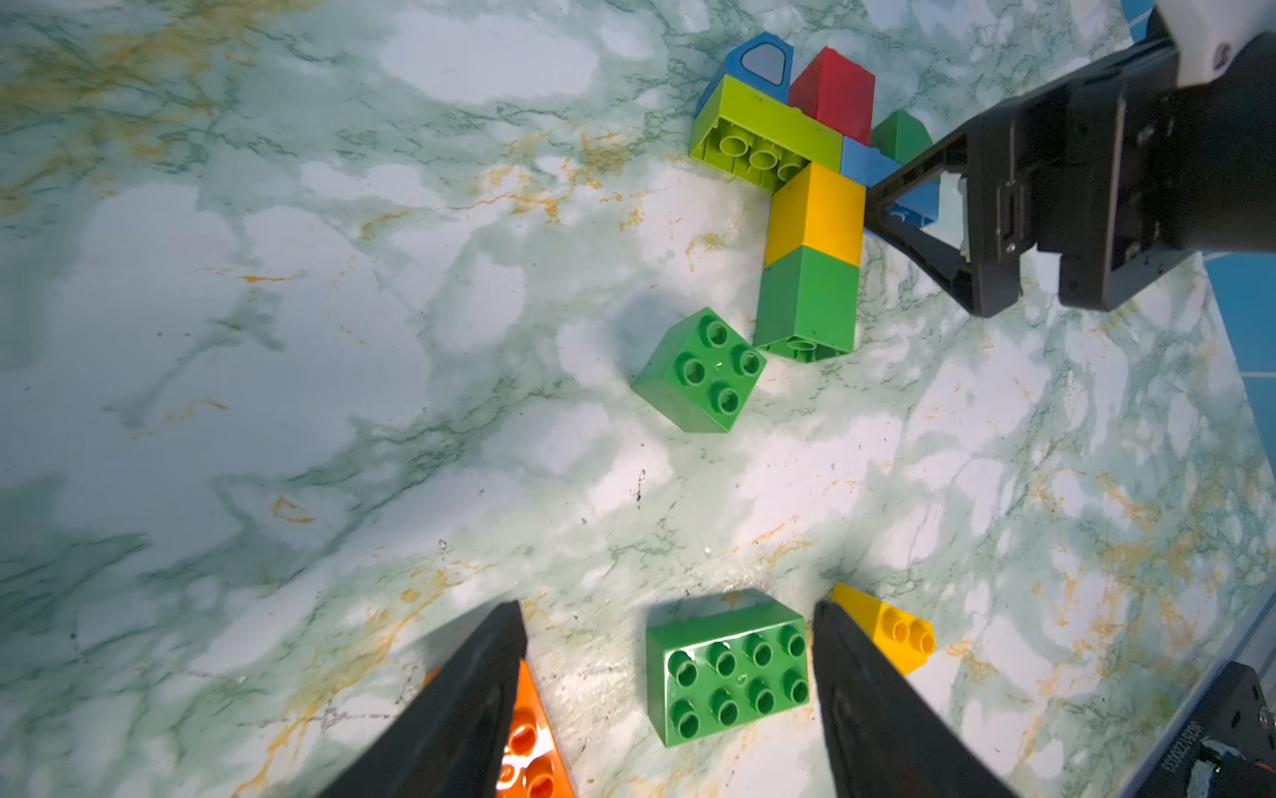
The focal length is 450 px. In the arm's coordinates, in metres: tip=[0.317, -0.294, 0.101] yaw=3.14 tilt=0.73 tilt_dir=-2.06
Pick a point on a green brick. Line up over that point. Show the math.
Green brick: at (724, 663)
Where the gripper would land: (572, 550)
Gap right in the image ≈ 0.056 m
Gap up in the image ≈ -0.039 m
Image right, in the arm's axes = (cos(yaw), sin(yaw)) = (cos(3.14), sin(3.14)) = (-1.000, 0.002)
Image up, in the arm's axes = (-sin(yaw), cos(yaw)) = (-0.002, -1.000)
Move = gap right × image right + gap up × image up = 0.056 × (-1.000, 0.002) + (-0.039) × (-0.002, -1.000) = (-0.056, 0.039) m
New position = tip + move = (0.317, -0.294) + (-0.056, 0.039) = (0.261, -0.255) m
Distance to move = √((-0.056)² + 0.039²) = 0.068 m
Lined up before moving (within 0.02 m)? 0.068 ≥ 0.02, so no
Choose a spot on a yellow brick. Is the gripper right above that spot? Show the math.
Yellow brick: at (817, 206)
Where the gripper would land: (572, 550)
Gap right in the image ≈ 0.097 m
Gap up in the image ≈ 0.135 m
Image right, in the arm's axes = (cos(yaw), sin(yaw)) = (cos(3.14), sin(3.14)) = (-1.000, 0.002)
Image up, in the arm's axes = (-sin(yaw), cos(yaw)) = (-0.002, -1.000)
Move = gap right × image right + gap up × image up = 0.097 × (-1.000, 0.002) + 0.135 × (-0.002, -1.000) = (-0.097, -0.135) m
New position = tip + move = (0.317, -0.294) + (-0.097, -0.135) = (0.220, -0.429) m
Distance to move = √((-0.097)² + (-0.135)²) = 0.166 m
Lined up (within 0.02 m)? 0.166 ≥ 0.02, so no
